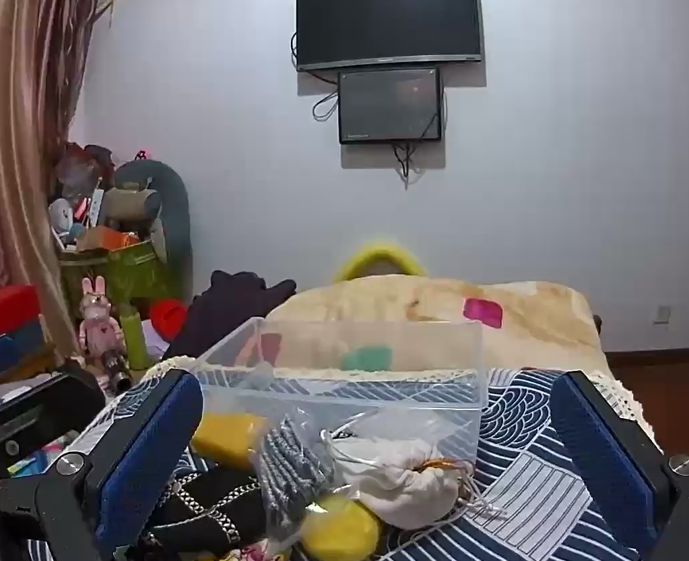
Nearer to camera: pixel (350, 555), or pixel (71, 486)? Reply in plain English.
Going with pixel (71, 486).

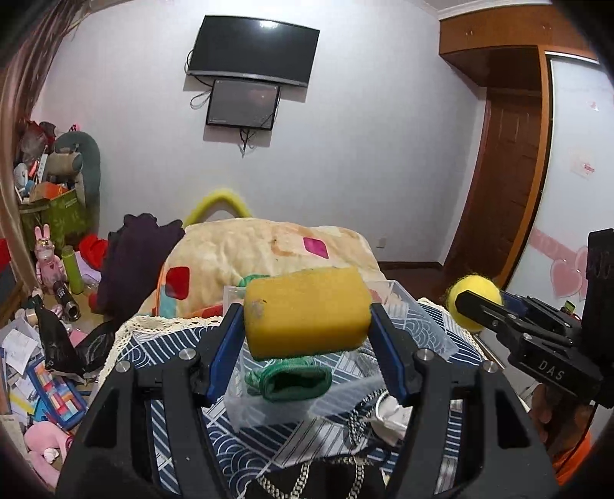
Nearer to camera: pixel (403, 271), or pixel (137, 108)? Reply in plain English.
Going with pixel (137, 108).

